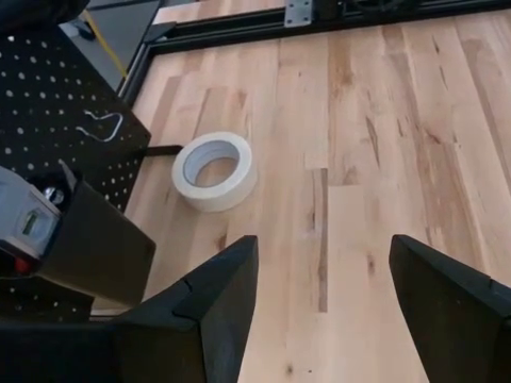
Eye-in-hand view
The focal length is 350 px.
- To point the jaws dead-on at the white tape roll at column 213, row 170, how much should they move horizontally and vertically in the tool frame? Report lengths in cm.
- left 13.7 cm, then down 8.6 cm
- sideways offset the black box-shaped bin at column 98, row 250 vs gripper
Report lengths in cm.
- left 19.0 cm
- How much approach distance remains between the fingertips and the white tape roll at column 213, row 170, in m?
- around 0.399 m
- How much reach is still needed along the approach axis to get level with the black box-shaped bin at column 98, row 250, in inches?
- around 6.9 in
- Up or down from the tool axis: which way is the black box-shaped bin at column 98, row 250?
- down
